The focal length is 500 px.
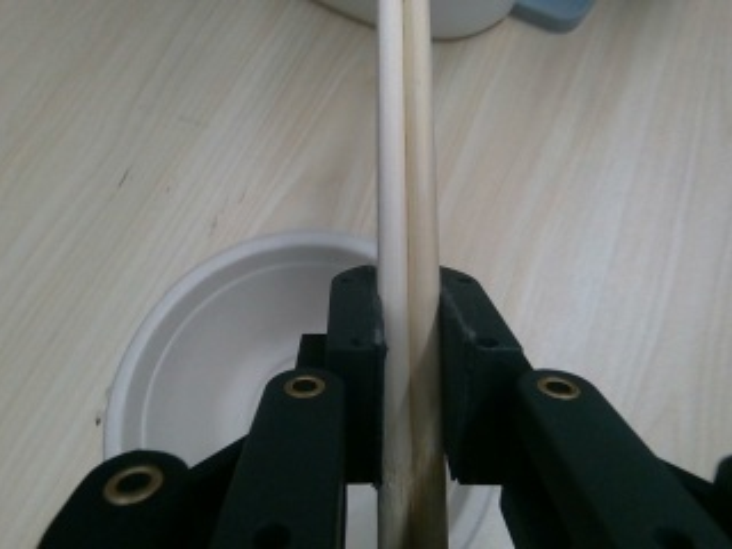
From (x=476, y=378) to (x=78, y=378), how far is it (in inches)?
8.14

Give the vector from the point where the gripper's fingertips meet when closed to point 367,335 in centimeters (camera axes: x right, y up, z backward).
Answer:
(-0.7, -0.2, 3.3)

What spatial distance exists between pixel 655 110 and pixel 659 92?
0.012 m

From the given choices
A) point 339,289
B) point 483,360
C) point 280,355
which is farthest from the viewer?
point 280,355

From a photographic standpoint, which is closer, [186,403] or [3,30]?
[186,403]

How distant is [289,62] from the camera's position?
10.82 inches

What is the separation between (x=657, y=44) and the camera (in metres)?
0.266

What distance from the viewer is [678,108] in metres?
0.252

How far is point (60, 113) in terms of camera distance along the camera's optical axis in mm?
271

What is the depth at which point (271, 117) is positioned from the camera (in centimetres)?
26.3

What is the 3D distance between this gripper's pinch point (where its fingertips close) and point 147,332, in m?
0.109

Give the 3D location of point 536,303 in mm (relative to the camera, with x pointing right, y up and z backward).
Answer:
(75, -13, -221)

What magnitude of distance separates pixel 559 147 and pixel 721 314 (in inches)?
4.09

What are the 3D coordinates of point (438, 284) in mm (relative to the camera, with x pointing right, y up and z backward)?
(14, -2, -98)

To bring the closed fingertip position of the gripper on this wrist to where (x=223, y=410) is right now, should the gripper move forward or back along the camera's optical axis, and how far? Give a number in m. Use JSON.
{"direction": "forward", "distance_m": 0.093}

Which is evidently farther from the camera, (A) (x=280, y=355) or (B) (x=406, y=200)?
(A) (x=280, y=355)

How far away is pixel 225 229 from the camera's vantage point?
24.1cm

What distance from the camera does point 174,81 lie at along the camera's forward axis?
0.901 ft

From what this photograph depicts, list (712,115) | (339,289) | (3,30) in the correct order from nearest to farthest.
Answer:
(339,289) < (712,115) < (3,30)

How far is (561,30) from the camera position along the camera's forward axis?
269mm

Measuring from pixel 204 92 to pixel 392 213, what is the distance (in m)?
0.215

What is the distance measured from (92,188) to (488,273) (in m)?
0.204

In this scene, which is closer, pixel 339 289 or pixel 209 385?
pixel 339 289

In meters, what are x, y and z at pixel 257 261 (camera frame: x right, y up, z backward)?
(-0.042, 0.005, -0.189)

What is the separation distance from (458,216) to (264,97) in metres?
0.124

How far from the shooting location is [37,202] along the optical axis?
0.252 meters

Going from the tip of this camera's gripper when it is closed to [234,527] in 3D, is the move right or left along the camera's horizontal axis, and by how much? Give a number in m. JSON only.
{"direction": "left", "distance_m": 0.020}
